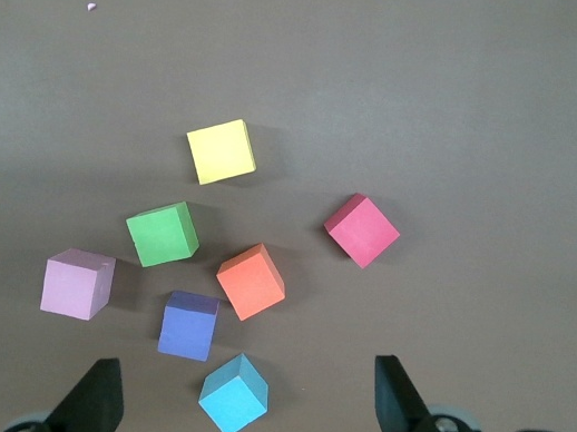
If a reach ended at the pink block @ x=78, y=275 instead of the yellow block @ x=222, y=153, which way must the arm go to fix it, left or right? -> right
If you reflected this image in a mirror held along its side edge, would the reflection show the pink block @ x=78, y=275 to the left or right of the red block @ x=251, y=282? -> right
If y grows downward from the top of the photo, does the yellow block @ x=222, y=153 have a bigger y than the red block @ x=251, y=282? -> no
In the camera's view, shifting the gripper which way, left or right, would widen the sideways gap to the yellow block @ x=222, y=153? -> right
